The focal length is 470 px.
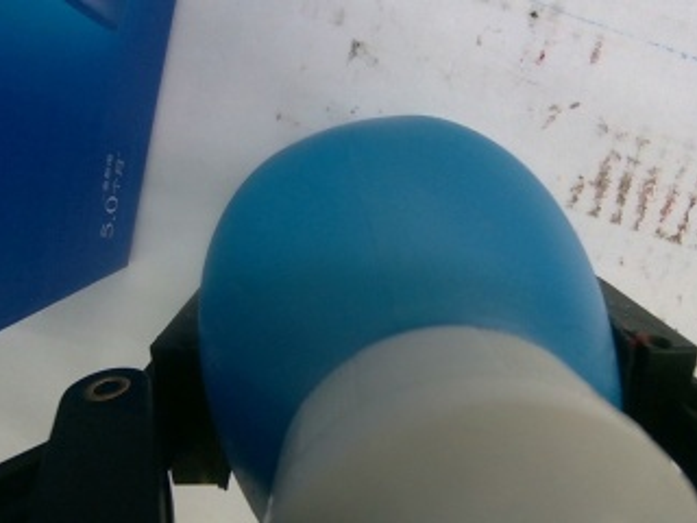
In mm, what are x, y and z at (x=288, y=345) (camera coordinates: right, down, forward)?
(-10, 14, 78)

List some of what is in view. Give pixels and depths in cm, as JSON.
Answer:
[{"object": "blue bottle", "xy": [404, 284], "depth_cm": 7.7}]

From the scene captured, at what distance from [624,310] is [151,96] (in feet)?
0.585

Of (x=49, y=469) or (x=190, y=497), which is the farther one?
(x=190, y=497)

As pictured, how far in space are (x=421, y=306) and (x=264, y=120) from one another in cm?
14.7

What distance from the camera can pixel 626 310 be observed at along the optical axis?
10.2cm

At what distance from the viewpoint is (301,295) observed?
8.0cm

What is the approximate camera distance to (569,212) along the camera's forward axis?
0.214 meters

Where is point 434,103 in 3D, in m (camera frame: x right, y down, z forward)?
(0.037, -0.067, 0.200)

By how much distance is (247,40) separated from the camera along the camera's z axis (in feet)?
0.630

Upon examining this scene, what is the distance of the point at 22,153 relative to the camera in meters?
0.119

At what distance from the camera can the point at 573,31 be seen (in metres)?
0.196

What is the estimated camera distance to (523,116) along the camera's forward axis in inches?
8.00

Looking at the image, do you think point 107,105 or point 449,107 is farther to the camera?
point 449,107

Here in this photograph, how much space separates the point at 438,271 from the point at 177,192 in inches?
6.18

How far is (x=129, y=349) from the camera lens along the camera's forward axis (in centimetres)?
21.8

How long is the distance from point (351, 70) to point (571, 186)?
0.110 m

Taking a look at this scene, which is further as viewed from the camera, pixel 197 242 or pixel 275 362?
pixel 197 242
